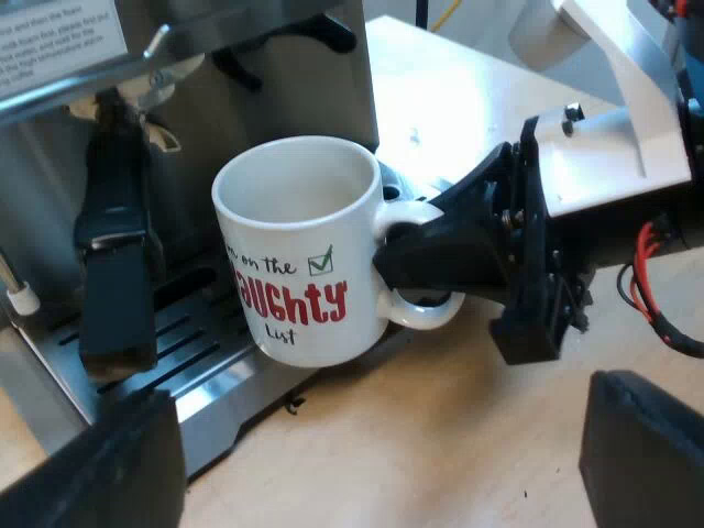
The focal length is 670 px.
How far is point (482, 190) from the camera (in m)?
0.281
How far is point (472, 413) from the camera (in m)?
0.410
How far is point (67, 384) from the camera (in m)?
0.359
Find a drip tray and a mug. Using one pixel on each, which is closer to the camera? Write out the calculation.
Drip tray: at (204, 381), depth: about 36.1 cm
Mug: at (292, 253), depth: about 29.6 cm
Comparison: 29.6 < 36.1
Answer: mug
